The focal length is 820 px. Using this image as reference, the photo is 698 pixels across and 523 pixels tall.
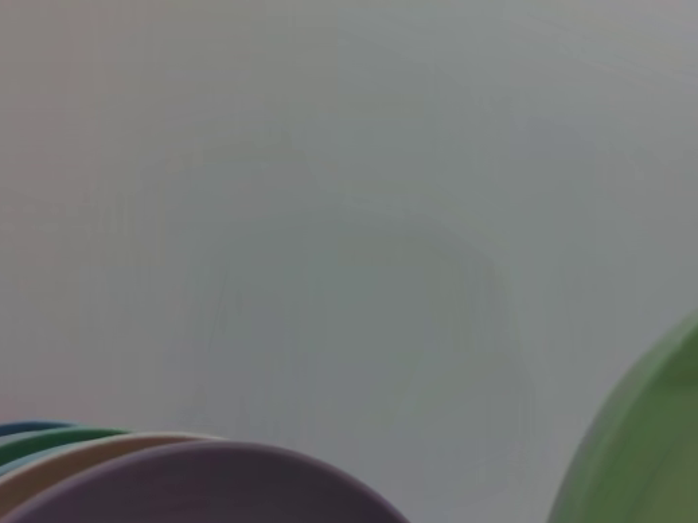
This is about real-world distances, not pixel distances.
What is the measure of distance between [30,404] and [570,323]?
32.6cm

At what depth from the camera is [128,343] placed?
440 mm

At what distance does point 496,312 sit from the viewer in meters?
0.516

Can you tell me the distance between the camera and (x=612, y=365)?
21.07 inches

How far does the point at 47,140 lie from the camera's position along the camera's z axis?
1.407 ft

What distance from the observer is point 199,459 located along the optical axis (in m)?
0.232

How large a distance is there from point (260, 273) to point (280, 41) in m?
0.137

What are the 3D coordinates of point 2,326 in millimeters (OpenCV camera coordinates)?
(-177, 33, 417)

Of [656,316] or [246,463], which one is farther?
[656,316]

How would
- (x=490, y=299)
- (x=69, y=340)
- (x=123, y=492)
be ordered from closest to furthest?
(x=123, y=492) → (x=69, y=340) → (x=490, y=299)

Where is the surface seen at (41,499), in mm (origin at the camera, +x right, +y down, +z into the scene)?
(-76, 59, 203)

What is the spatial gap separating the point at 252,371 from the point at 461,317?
136 millimetres

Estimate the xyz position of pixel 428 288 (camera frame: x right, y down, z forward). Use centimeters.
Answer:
(4.9, 1.6, 50.3)

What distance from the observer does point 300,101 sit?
1.579 ft

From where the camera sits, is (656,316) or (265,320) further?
(656,316)

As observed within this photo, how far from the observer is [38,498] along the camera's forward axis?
0.203 metres

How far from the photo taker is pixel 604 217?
0.545 meters

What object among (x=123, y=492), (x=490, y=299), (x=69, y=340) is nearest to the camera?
(x=123, y=492)

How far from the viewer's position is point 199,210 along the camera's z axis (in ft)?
1.499

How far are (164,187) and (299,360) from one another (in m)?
0.124

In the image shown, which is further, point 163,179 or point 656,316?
point 656,316

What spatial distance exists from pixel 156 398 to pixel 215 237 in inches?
3.69

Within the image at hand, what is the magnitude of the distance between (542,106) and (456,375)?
0.605ft
